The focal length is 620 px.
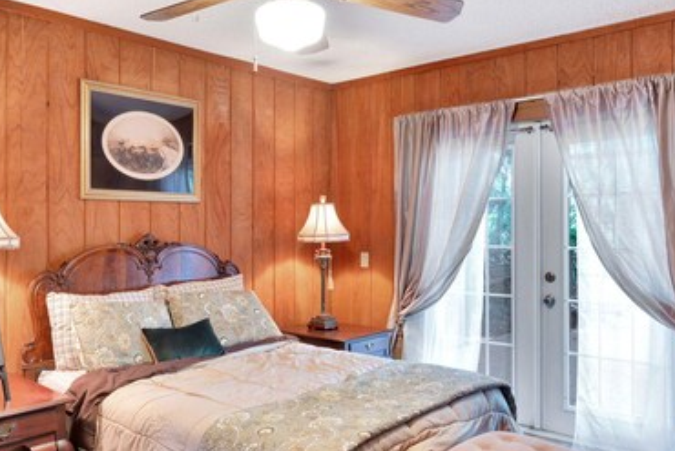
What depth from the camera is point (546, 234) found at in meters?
4.02

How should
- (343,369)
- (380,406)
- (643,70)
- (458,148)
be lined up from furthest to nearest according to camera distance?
(458,148) → (643,70) → (343,369) → (380,406)

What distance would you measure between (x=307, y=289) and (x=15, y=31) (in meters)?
2.69

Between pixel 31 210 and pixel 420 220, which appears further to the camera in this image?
pixel 420 220

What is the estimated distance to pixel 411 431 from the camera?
2.26m

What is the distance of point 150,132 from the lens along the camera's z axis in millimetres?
3801

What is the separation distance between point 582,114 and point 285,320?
8.28 ft

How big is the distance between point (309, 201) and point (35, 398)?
2684 millimetres

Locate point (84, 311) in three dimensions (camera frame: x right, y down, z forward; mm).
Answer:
(-1288, 437, 3115)

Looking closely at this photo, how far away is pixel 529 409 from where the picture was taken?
4081mm

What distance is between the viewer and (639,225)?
3475 mm

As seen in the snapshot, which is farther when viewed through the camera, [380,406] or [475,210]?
[475,210]

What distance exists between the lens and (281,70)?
4609 mm

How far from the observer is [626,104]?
139 inches

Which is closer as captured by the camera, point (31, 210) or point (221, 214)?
point (31, 210)

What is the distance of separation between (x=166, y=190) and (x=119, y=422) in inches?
66.7

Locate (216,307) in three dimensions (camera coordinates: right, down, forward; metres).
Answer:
(-0.72, 0.48, 3.62)

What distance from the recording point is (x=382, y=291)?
4.69 metres

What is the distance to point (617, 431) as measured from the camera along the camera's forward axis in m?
3.60

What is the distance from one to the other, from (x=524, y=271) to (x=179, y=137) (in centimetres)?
240

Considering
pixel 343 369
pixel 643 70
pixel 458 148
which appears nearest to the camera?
pixel 343 369

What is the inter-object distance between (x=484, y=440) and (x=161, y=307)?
6.23 ft

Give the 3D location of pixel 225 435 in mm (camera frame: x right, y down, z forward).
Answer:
(-401, 748, 2186)
